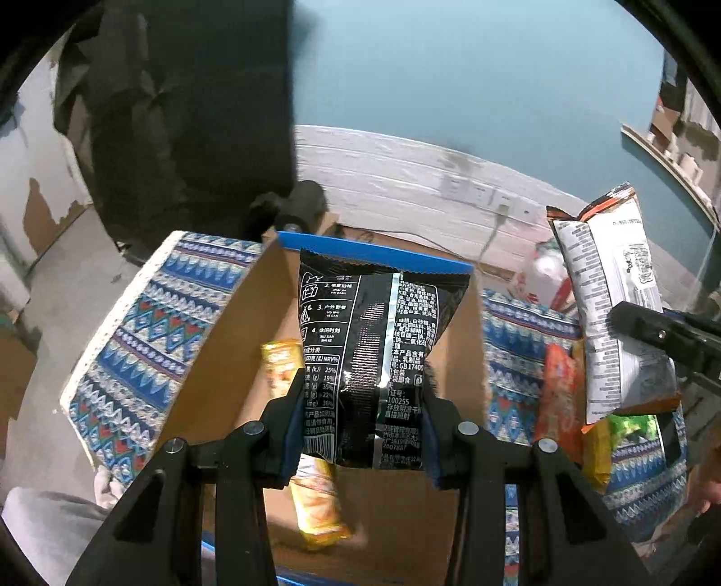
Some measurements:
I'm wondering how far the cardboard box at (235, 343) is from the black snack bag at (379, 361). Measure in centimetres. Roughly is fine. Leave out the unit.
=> 20
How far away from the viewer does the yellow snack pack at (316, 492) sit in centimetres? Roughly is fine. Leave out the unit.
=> 20
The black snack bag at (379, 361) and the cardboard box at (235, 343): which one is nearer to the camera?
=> black snack bag
